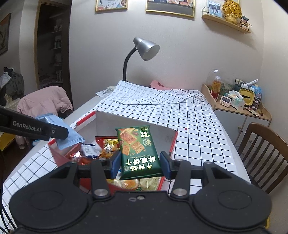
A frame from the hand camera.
Measure how much further back the spot at pixel 171,88 is relative to the green packet at 137,151.
(a) 458 mm
(b) 221 mm
(c) 949 mm
c
Is the spot at pixel 81,27 nearer to the camera than the spot at pixel 195,23, or the other way round?
(a) the spot at pixel 195,23
(b) the spot at pixel 81,27
a
Find the real distance, not the image one, between the green packet at 137,151 and the spot at pixel 171,88.
(a) 2613 mm
(b) 1035 mm
(c) 1645 mm
b
which is deeper the spot at pixel 133,182 or the spot at pixel 256,103
(a) the spot at pixel 256,103
(b) the spot at pixel 133,182
a
depth check: the spot at pixel 193,169 vs the spot at pixel 102,56, which is farther
(a) the spot at pixel 193,169
(b) the spot at pixel 102,56
b
